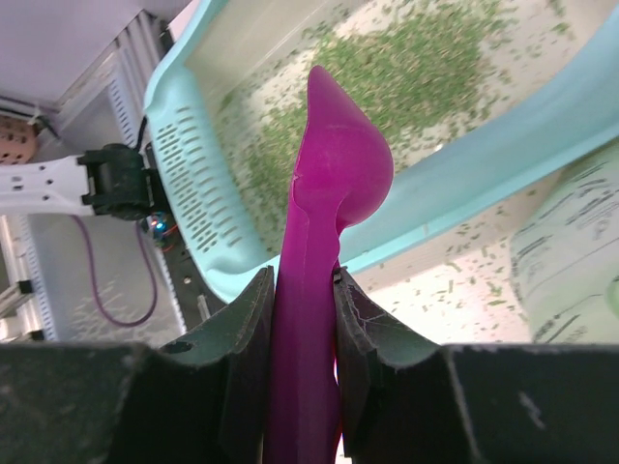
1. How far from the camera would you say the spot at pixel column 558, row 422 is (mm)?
It's roughly 31 mm from the lens.
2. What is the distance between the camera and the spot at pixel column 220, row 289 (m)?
It's roughly 0.404 m from the lens.
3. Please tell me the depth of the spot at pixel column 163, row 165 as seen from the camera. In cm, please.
Looks like 44.2 cm.
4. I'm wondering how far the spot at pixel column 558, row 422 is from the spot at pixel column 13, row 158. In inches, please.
Best guess: 36.7 in.
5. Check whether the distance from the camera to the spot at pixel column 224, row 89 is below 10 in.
no
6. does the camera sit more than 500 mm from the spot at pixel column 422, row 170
no
